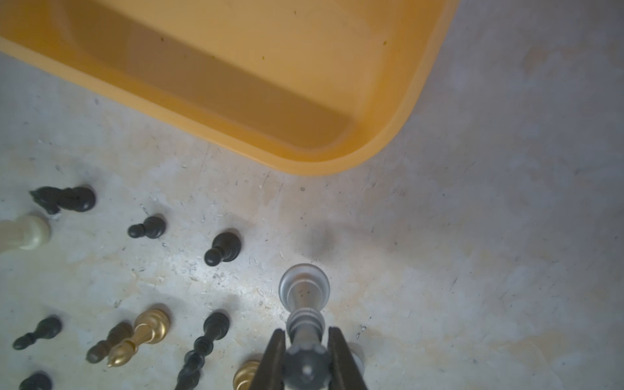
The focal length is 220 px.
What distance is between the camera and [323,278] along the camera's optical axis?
0.128 metres

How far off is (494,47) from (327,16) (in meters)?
0.118

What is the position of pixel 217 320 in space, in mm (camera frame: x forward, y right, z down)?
(166, -74, 91)

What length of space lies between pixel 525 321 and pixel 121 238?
324mm

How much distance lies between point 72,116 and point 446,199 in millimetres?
279

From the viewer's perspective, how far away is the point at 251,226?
6.55 inches

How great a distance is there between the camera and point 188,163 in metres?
0.162

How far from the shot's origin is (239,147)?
98mm

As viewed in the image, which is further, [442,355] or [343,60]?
[442,355]

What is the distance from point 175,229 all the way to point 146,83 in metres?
0.097

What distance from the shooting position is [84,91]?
156 mm

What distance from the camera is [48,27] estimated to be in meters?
0.144

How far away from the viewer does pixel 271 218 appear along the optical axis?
16.6cm

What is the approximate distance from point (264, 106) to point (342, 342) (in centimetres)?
14.0

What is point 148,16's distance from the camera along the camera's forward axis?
0.150 metres

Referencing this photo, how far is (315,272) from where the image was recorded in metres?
0.127

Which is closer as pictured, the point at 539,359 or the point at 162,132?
the point at 162,132

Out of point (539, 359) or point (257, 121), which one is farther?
point (539, 359)

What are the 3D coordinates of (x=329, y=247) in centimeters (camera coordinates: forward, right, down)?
(16.9, 1.3, 3.8)

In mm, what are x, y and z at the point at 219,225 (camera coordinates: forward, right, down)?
(166, -71, 22)

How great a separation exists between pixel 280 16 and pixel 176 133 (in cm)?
10.5
